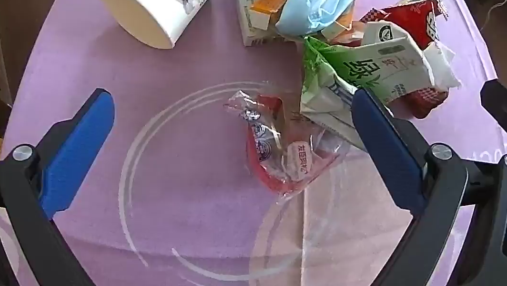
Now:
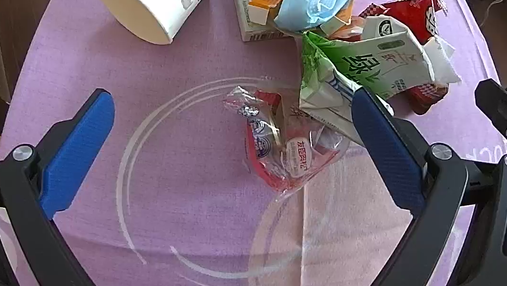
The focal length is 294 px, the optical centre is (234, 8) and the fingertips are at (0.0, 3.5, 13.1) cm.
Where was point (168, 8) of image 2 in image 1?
[170, 13]
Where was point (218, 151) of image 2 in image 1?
[220, 155]
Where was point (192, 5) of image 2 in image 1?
[194, 10]
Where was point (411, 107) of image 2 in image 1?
[411, 111]
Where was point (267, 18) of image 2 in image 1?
[268, 23]
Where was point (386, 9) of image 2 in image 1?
[387, 14]
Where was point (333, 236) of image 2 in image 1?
[333, 238]
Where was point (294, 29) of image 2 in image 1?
[295, 34]
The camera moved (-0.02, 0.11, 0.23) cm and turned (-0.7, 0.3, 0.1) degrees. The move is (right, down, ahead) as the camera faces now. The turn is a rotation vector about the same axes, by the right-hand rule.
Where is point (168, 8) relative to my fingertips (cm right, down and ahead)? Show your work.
Match in image 1: (170, 13)
Lens distortion: small
Corrected for the turn = (170, 13) rotated by (0.7, -0.3, -0.1) degrees = (168, 10)
Disparity in y = 10 - 8 = 2 px, too small to triangulate
Depth by eye ≈ 20.2 cm
Right of the camera = (x - centre x) × depth / focal length = (168 - 234) × 20.2 / 294 = -4.5 cm
Down from the camera = (y - centre y) × depth / focal length = (8 - 8) × 20.2 / 294 = 0.0 cm
Offset = (right, down, depth) - fingertips = (-4.5, 0.0, 20.2) - (0.0, 3.5, 13.1) = (-4.5, -3.5, 7.1) cm
Would the fingertips close on that exact spot? no
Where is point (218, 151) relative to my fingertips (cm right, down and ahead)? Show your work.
Match in image 1: (220, 155)
Lens distortion: too large to triangulate
Depth by eye ≈ 17.8 cm
Right of the camera ≈ -1.1 cm
Down from the camera ≈ 9.5 cm
Offset = (right, down, depth) - fingertips = (-1.1, 9.5, 17.8) - (0.0, 3.5, 13.1) = (-1.1, 6.0, 4.7) cm
Would the fingertips close on that exact spot? no
